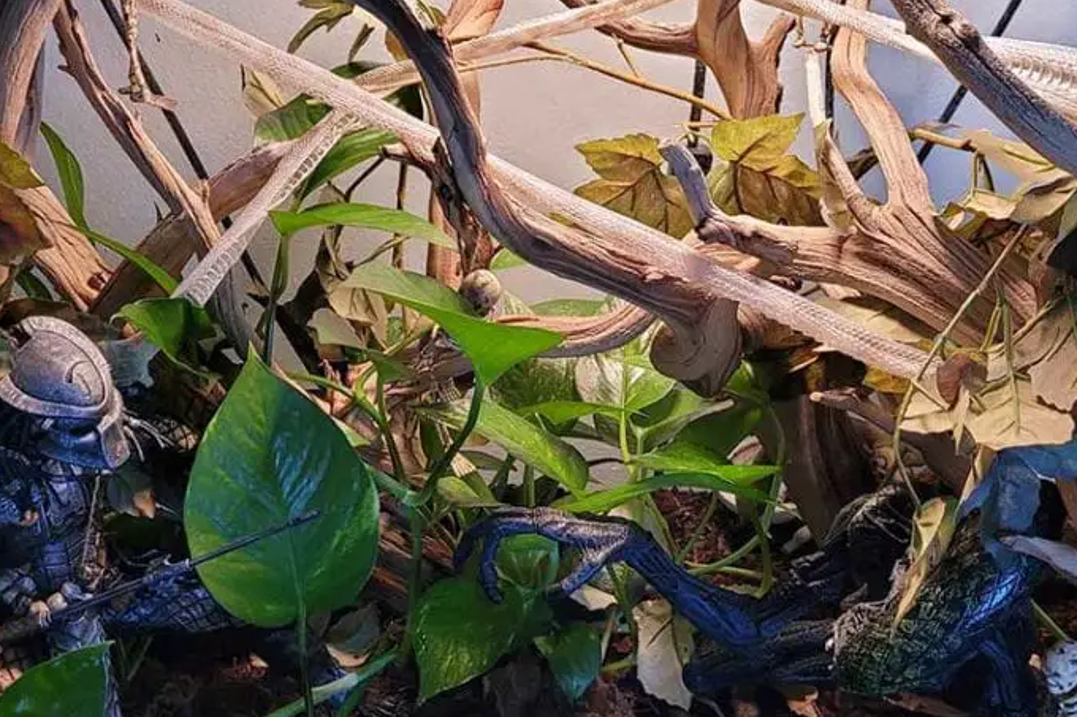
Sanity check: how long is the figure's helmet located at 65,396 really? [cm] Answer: 5.1 cm
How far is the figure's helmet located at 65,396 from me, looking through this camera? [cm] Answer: 42.9 cm
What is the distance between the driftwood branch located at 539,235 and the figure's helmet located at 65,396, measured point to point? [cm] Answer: 14.6 cm
